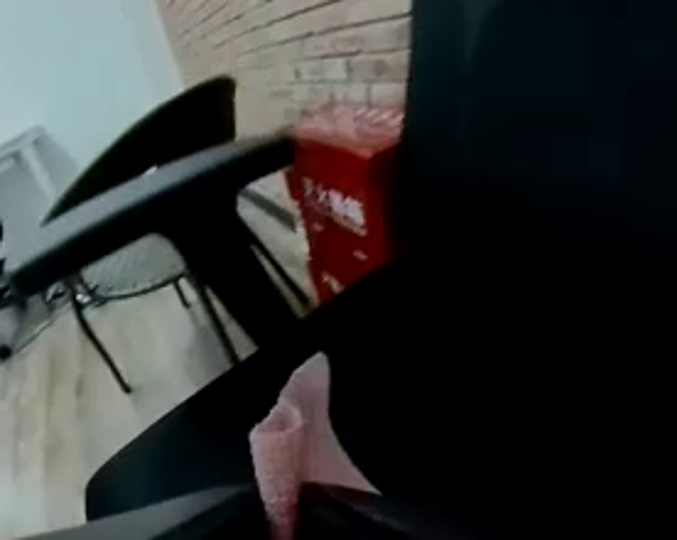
Which one's further back, the surface at (302, 87) or the surface at (197, 38)?
[1] the surface at (302, 87) [2] the surface at (197, 38)
Answer: [2] the surface at (197, 38)
Guess how far the surface at (298, 33) is from the lens.
[1] 52.7 in [2] 76.6 in [3] 111.3 in [4] 36.3 in
Answer: [4] 36.3 in
What depth does the camera see the surface at (153, 467) at?
[1] 5.4 in [2] 10.2 in
Answer: [2] 10.2 in
Check whether the distance from the camera to the surface at (185, 386) is below 20 in.
[1] No [2] Yes
Answer: [1] No
